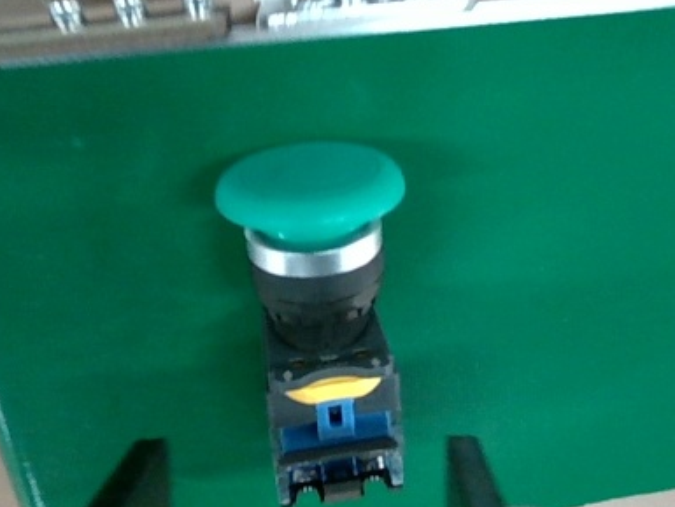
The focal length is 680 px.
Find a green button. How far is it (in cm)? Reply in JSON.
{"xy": [307, 195], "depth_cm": 14.5}
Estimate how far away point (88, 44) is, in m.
0.14
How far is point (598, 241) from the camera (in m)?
0.17
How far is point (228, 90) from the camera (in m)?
0.15
